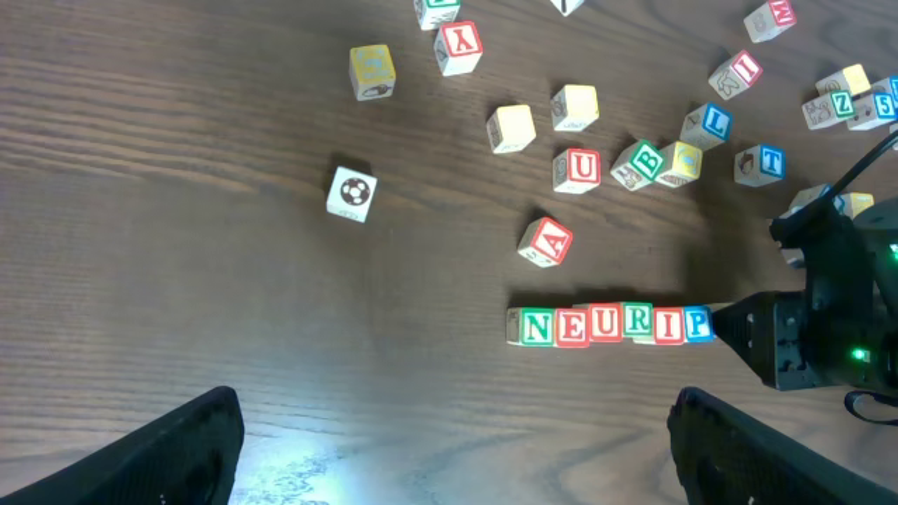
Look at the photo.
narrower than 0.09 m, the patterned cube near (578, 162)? yes
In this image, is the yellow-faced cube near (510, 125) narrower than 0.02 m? no
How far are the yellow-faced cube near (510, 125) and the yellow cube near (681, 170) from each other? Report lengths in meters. Roughly 0.168 m.
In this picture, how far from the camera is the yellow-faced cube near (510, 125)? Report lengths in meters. 0.375 m, roughly.
